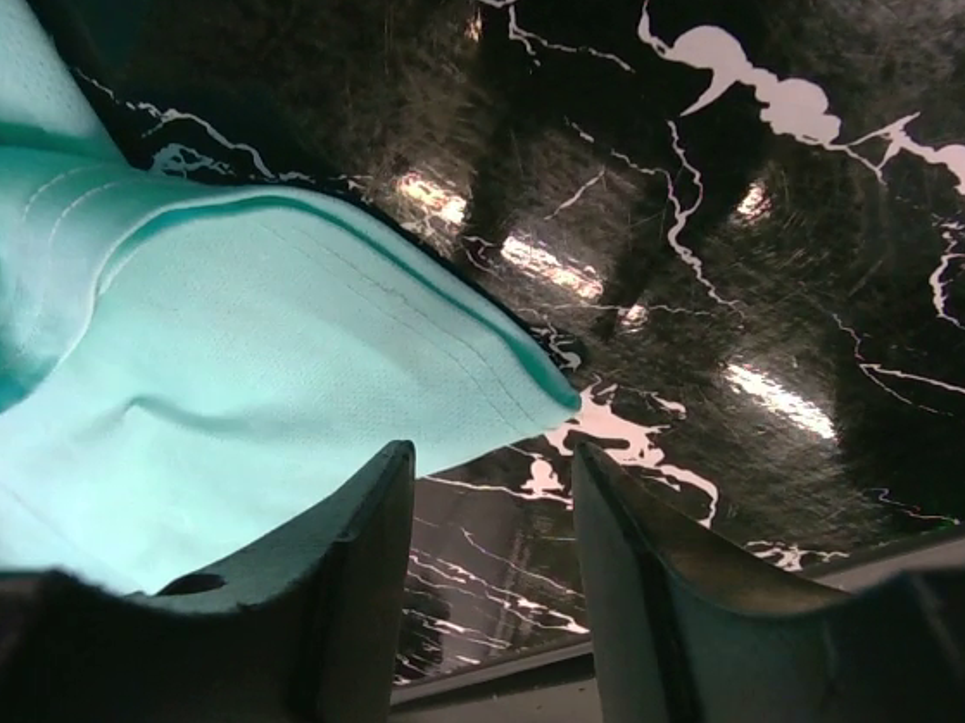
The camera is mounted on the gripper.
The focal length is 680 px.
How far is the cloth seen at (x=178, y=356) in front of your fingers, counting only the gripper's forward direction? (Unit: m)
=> 0.037 m
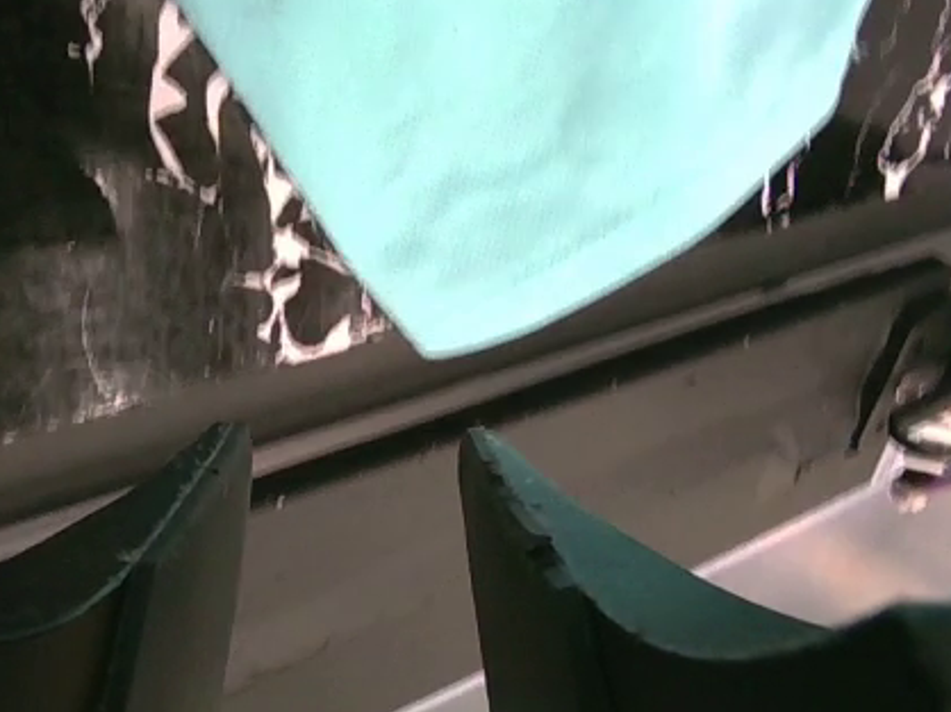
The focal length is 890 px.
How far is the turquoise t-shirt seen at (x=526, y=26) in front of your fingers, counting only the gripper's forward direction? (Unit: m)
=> 0.086 m
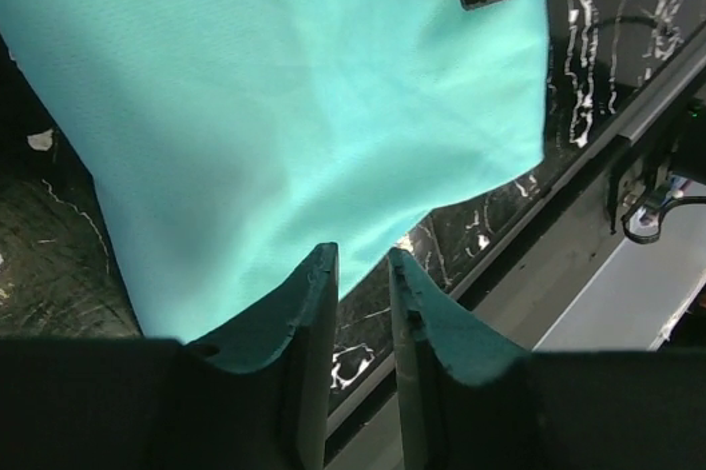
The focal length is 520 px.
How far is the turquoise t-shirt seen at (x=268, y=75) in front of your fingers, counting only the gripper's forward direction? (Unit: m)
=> 0.042 m
